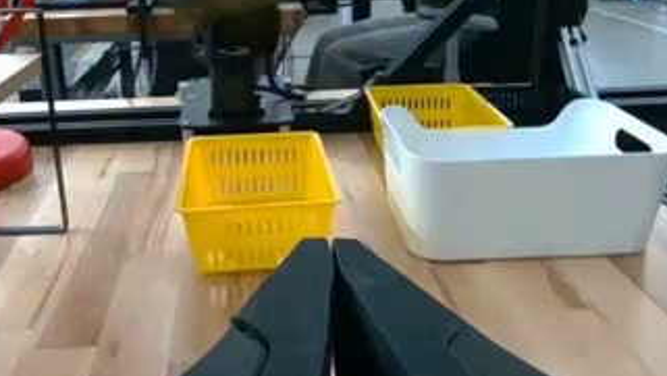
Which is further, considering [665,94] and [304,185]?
[665,94]

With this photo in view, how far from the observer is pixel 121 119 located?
74.6cm

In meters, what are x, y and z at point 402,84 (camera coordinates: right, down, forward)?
(0.076, -0.119, 0.768)

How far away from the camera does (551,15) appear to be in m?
0.735

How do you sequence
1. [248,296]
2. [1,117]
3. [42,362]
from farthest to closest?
[1,117], [248,296], [42,362]

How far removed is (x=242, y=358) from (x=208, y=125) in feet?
2.172

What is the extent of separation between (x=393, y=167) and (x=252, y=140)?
13.4cm

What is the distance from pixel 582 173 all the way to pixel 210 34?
41.0cm

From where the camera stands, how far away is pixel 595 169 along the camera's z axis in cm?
46.5

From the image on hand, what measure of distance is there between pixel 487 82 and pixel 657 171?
348 millimetres

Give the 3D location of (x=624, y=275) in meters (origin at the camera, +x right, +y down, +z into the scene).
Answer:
(0.196, 0.058, 0.477)

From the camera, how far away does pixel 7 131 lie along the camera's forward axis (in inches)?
26.29

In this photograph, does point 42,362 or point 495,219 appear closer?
point 42,362

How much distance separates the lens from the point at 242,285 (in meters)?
0.461

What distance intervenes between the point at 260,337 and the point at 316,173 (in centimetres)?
49.6

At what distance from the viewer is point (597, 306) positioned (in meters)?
0.442

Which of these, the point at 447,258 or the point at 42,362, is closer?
the point at 42,362

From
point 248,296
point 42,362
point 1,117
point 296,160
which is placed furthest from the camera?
point 1,117

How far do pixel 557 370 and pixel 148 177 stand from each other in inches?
16.13

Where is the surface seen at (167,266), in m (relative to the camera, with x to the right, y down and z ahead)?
(-0.122, 0.057, 0.485)

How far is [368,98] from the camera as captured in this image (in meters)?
0.695

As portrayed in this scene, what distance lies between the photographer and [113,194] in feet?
1.977

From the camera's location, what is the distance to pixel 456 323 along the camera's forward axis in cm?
7.6
